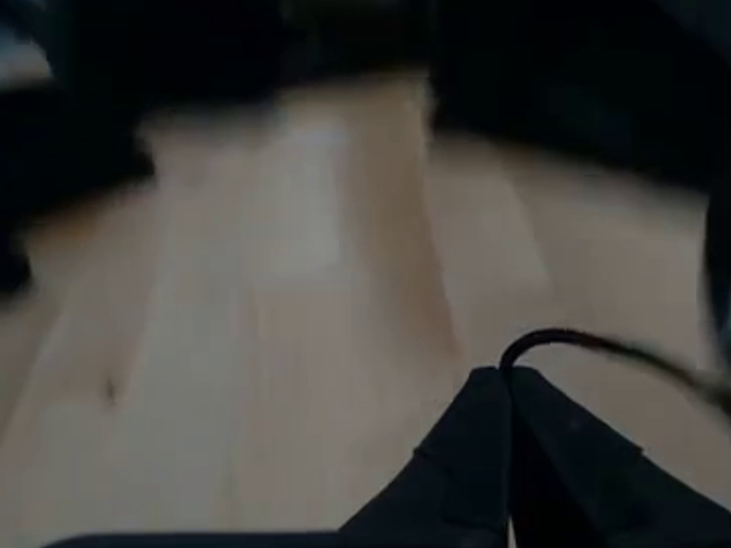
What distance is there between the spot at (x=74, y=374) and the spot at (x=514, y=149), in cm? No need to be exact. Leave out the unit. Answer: 22
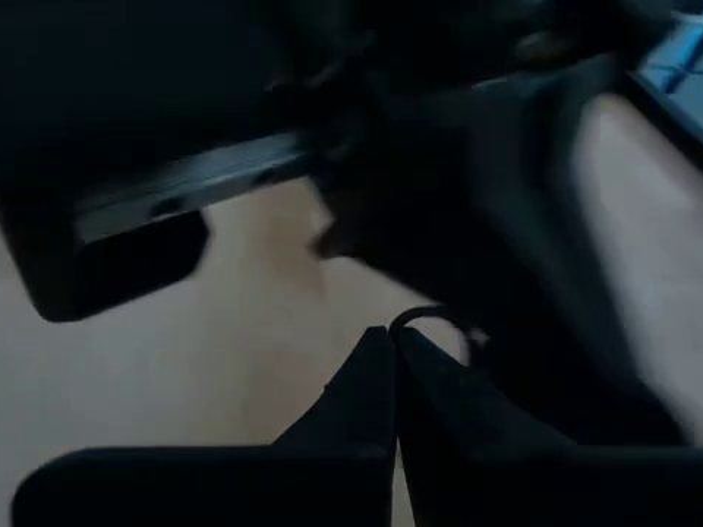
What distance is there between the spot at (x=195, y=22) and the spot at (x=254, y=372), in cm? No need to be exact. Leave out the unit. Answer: 17
